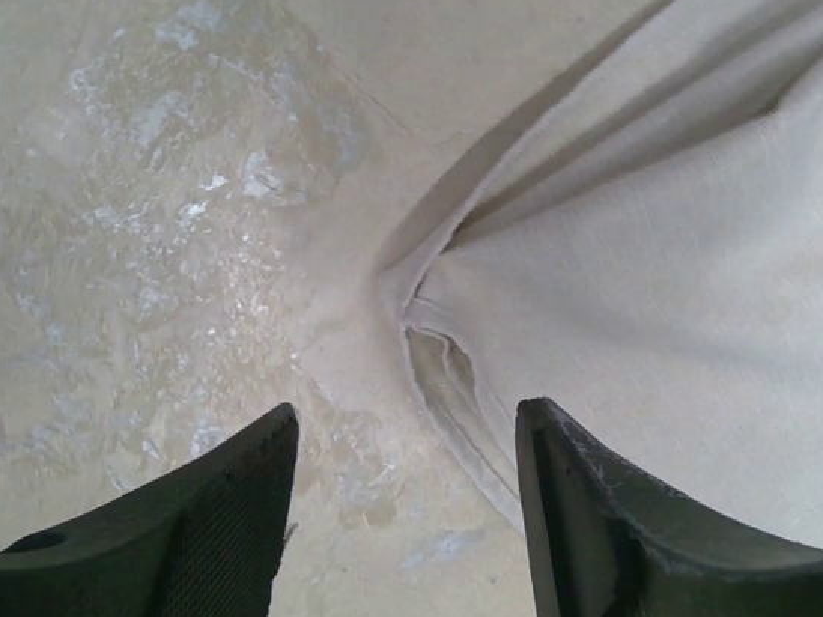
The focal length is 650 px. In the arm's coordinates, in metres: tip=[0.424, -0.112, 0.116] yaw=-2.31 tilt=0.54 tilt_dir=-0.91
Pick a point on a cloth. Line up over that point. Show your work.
Cloth: at (748, 259)
Spot straight below the gripper: (400, 288)
Gap right in the picture ≈ 0.141 m
Gap up in the picture ≈ 0.008 m
Picture right, in the arm's axes = (cos(yaw), sin(yaw)) = (cos(-2.31), sin(-2.31)) = (-0.674, -0.739)
Picture up, in the arm's axes = (-sin(yaw), cos(yaw)) = (0.739, -0.674)
Move = gap right × picture right + gap up × picture up = 0.141 × (-0.674, -0.739) + 0.008 × (0.739, -0.674) = (-0.089, -0.110) m
New position = tip + move = (0.424, -0.112) + (-0.089, -0.110) = (0.335, -0.222) m
Distance to move = √((-0.089)² + (-0.110)²) = 0.141 m
Lined up before moving (within 0.02 m)? 0.141 ≥ 0.02, so no
